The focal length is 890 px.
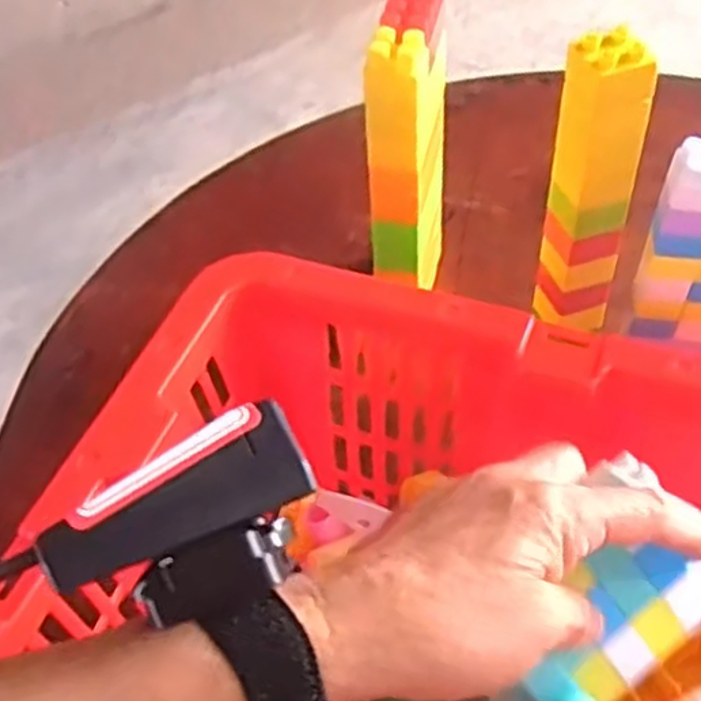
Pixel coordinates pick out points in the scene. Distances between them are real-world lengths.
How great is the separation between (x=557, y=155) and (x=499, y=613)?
11.64 inches

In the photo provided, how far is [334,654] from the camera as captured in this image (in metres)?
0.231

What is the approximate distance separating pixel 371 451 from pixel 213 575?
219 mm

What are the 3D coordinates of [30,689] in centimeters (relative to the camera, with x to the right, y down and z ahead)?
(-8.1, 8.7, 23.0)

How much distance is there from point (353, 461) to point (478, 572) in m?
0.210

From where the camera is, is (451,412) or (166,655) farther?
(451,412)

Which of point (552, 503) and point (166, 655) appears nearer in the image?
point (166, 655)

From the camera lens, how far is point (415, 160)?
0.502m

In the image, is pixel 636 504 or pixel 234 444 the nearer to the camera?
pixel 234 444

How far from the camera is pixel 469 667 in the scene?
0.241 meters

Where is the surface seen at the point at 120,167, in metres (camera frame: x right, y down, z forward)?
(-0.372, -0.292, 1.590)

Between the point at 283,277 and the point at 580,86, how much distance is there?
6.73 inches

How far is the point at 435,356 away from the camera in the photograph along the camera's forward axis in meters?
0.398

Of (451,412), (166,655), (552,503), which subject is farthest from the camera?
(451,412)

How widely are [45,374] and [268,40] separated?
1279 millimetres

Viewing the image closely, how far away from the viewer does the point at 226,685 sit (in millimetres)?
225

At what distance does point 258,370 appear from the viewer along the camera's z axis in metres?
0.428

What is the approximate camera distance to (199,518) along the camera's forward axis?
234mm

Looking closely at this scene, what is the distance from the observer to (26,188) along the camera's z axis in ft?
5.005

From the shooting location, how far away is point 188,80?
170.6cm

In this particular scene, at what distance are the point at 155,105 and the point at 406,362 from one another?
1.391 metres

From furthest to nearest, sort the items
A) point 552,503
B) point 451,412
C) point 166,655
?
point 451,412 > point 552,503 > point 166,655

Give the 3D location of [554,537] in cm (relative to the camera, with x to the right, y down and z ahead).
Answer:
(6.1, 5.6, 25.9)
